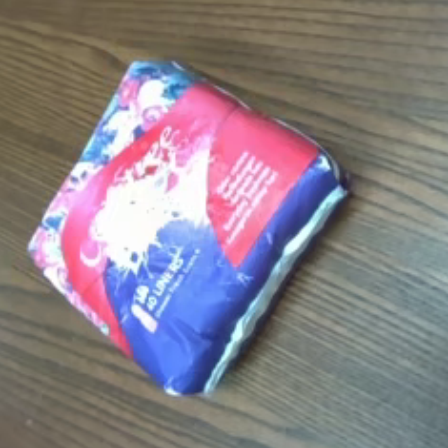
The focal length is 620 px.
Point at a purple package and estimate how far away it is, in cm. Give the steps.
Pixel: (201, 195)
Edge pixels: (103, 332), (250, 111)
Apparent span = sqrt((250 - 103)^2 + (332 - 111)^2) = 265 px
Real span: about 13.1 cm
Depth = focal length * real span / apparent span = 620 * 13.1 / 265 = 30.6 cm
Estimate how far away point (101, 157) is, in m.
0.317
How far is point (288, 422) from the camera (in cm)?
30.7
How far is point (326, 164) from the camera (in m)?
0.272
